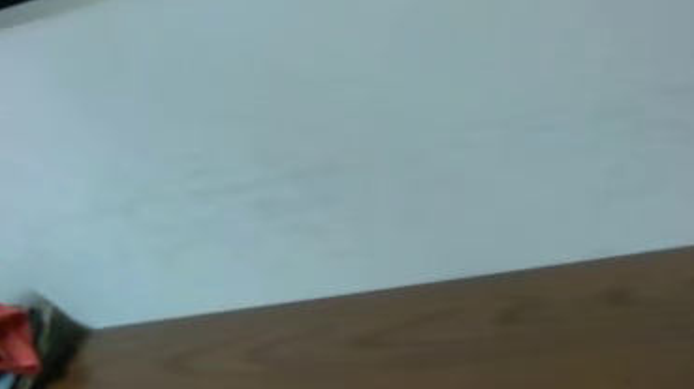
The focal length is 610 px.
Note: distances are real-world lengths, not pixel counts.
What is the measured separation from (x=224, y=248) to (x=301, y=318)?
0.113m

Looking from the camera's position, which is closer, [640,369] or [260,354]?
[640,369]

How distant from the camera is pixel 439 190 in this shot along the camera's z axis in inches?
23.18

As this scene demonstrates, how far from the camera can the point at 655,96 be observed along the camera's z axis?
530 millimetres

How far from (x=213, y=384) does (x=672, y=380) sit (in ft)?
1.223

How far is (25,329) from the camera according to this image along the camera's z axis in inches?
24.31

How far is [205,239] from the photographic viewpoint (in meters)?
0.655

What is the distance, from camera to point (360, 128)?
0.583 metres

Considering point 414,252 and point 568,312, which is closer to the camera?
point 568,312

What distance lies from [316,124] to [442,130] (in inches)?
4.67

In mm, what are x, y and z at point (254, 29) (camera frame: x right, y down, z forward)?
(-84, -151, 571)

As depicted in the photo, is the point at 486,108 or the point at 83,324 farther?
the point at 83,324

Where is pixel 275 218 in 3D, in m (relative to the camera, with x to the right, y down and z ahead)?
(-0.074, 0.026, 0.630)

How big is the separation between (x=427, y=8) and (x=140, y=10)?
0.268 m

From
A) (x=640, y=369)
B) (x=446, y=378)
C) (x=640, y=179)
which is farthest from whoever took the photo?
(x=640, y=179)

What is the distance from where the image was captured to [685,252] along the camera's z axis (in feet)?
1.870

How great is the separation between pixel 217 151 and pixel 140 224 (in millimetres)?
131

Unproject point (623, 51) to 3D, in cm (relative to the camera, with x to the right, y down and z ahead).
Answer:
(23.1, -11.9, 52.2)

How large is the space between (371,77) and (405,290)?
221 millimetres

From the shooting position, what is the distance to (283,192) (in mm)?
619

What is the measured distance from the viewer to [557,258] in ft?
1.940

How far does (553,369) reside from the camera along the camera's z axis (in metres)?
0.450

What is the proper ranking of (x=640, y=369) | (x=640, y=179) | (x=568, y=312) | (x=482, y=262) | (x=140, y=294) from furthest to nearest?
(x=140, y=294), (x=482, y=262), (x=640, y=179), (x=568, y=312), (x=640, y=369)
